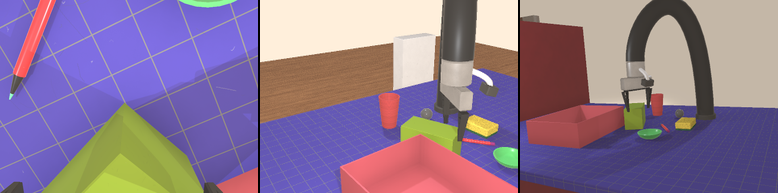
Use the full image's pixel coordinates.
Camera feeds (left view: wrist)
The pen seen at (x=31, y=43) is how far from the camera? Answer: roughly 16.4 centimetres
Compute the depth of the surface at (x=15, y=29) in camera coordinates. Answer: roughly 17.0 centimetres
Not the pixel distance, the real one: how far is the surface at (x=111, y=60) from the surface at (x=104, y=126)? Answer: roughly 5.3 centimetres
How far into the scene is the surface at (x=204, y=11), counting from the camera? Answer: roughly 16.6 centimetres
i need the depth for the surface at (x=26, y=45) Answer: roughly 16.4 centimetres
